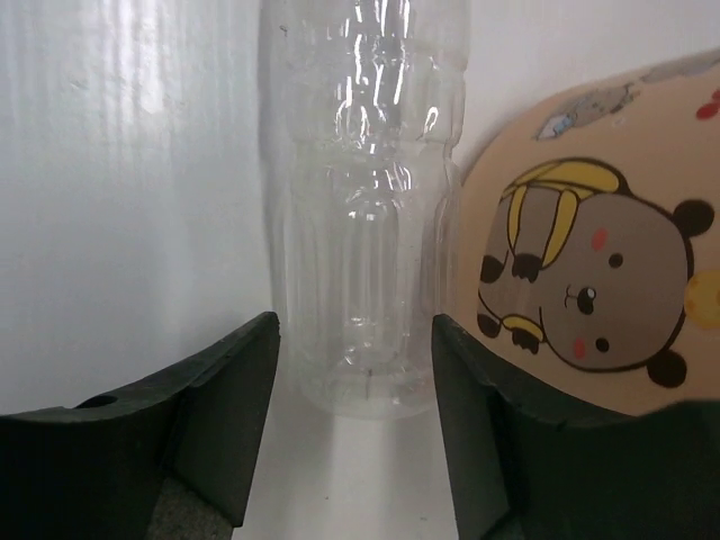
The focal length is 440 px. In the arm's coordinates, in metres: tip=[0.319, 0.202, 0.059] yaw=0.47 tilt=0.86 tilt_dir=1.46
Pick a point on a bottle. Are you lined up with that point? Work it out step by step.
Bottle: pixel (376, 100)
Spot straight below the gripper: (318, 305)
Offset right in the picture ≈ 0.021 m
Offset up in the picture ≈ 0.077 m
Picture right, in the arm's axes = (cos(yaw), sin(yaw)) = (cos(0.47), sin(0.47)) = (0.892, 0.453)
Picture up, in the arm's axes = (-sin(yaw), cos(yaw)) = (-0.453, 0.892)
Move = offset right × picture right + offset up × picture up = 0.021 × (0.892, 0.453) + 0.077 × (-0.453, 0.892) = (-0.016, 0.078) m
Target = tip + move = (0.319, 0.202) + (-0.016, 0.078) = (0.303, 0.280) m
Distance to move = √((-0.016)² + 0.078²) = 0.080 m
Lined up (within 0.02 m)? 0.080 ≥ 0.02, so no
